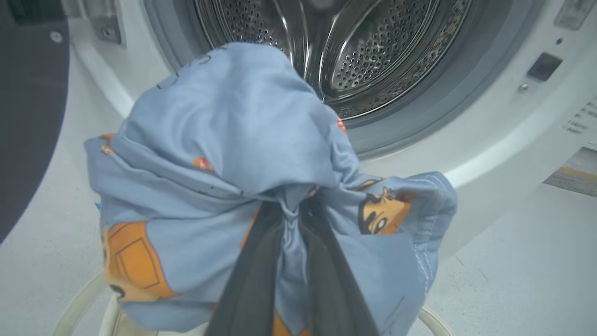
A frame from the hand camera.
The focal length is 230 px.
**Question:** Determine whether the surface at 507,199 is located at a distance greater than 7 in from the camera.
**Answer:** Yes.

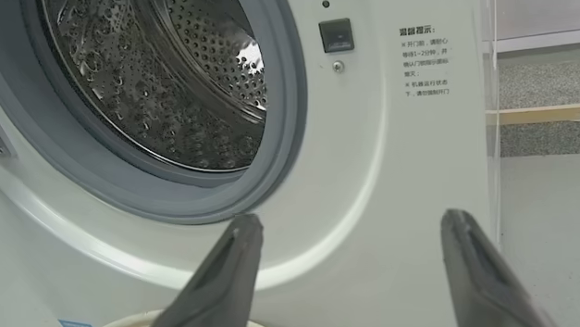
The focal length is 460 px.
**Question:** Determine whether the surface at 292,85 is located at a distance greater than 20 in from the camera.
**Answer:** No.

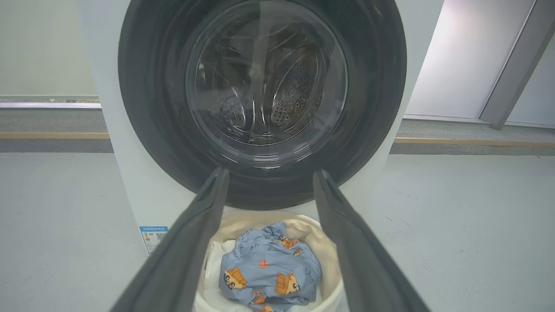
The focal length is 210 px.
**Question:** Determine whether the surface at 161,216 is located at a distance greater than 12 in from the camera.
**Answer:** Yes.

